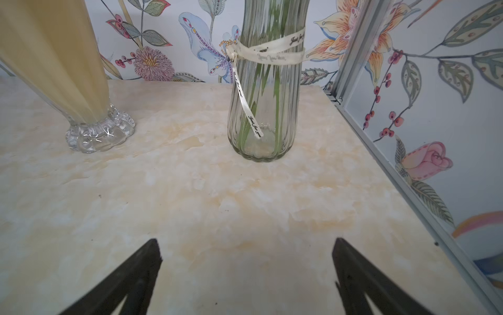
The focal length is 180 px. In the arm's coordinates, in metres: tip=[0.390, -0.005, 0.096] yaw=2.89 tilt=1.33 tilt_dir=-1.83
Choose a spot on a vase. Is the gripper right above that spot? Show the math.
Vase: at (49, 53)
Going straight down, the gripper lands at: (241, 296)
Error right in the picture ≈ -0.202 m
Error up in the picture ≈ 0.151 m
Picture right, in the arm's axes = (cos(yaw), sin(yaw)) = (cos(2.89), sin(2.89)) = (-0.969, 0.249)
Picture up, in the arm's axes = (-sin(yaw), cos(yaw)) = (-0.249, -0.969)
Move = error right × picture right + error up × picture up = -0.202 × (-0.969, 0.249) + 0.151 × (-0.249, -0.969) = (0.158, -0.197) m
Target = tip + move = (0.390, -0.005) + (0.158, -0.197) = (0.548, -0.202) m
Length of the move = √(0.158² + (-0.197)²) = 0.253 m
Lined up (within 0.02 m)? 0.253 ≥ 0.02, so no
